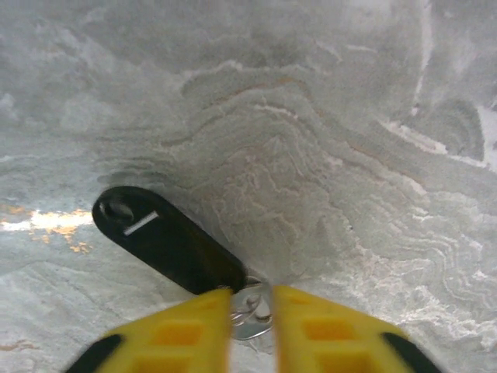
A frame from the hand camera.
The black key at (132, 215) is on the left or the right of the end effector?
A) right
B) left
B) left
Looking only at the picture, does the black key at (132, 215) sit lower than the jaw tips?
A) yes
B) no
B) no
